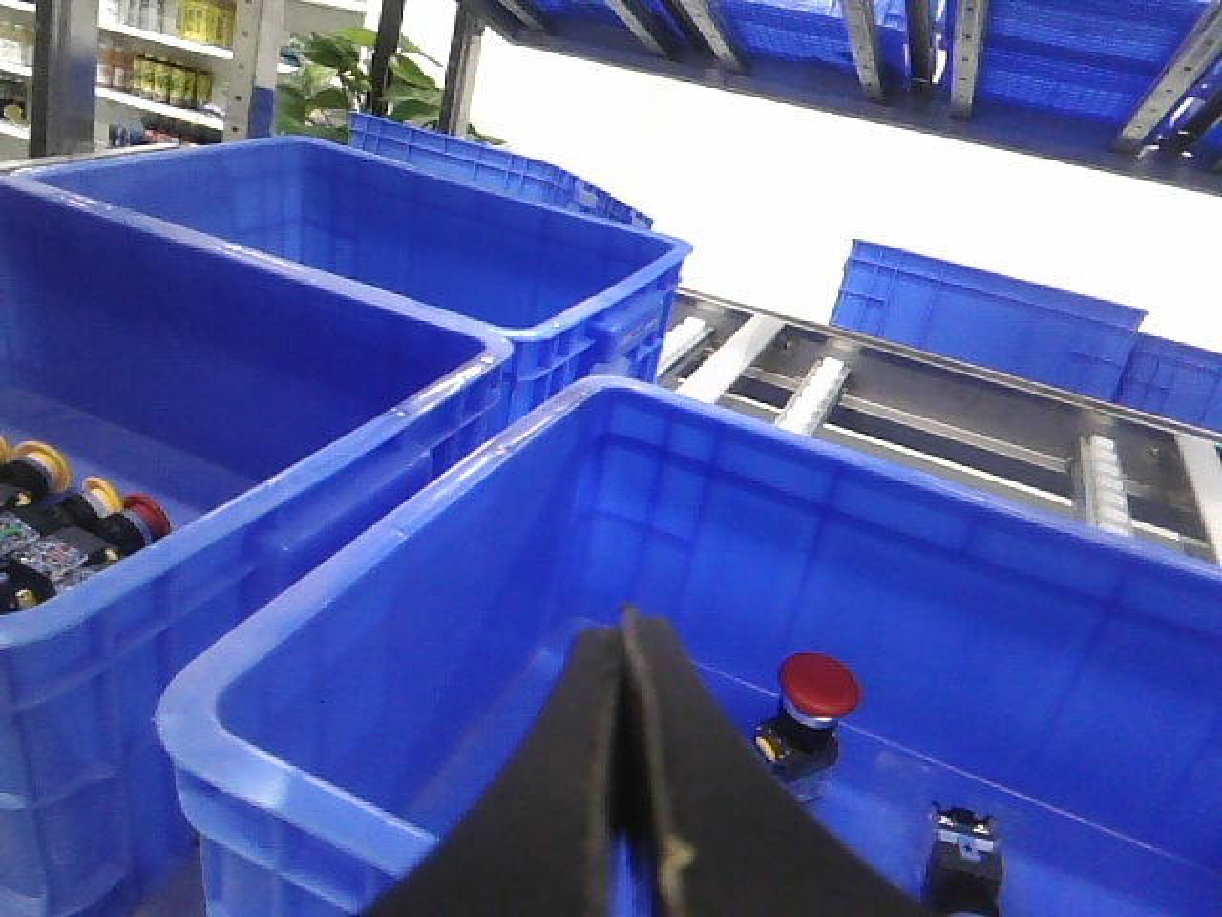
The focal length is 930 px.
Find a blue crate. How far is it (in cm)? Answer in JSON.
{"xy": [1051, 335], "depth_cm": 104.1}
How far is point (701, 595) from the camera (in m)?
0.508
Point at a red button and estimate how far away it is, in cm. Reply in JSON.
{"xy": [821, 686], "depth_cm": 42.3}
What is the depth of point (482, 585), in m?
0.415
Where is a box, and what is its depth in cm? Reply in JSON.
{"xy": [1028, 650], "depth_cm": 44.7}
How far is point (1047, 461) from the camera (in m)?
1.090
